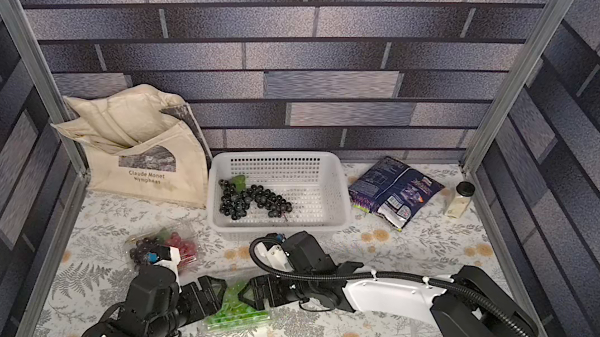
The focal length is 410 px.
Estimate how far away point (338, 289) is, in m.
0.666
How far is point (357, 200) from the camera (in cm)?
111.5
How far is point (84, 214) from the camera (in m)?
1.116
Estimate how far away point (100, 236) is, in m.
1.070
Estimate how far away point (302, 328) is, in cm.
90.9
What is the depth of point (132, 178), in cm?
114.2
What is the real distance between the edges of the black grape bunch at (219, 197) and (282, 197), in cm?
17.6
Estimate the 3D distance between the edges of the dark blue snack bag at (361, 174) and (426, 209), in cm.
19.7
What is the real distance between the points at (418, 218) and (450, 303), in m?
0.649
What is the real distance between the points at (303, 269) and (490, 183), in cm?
77.0
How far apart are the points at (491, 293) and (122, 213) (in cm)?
90.6
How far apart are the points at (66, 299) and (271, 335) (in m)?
0.491
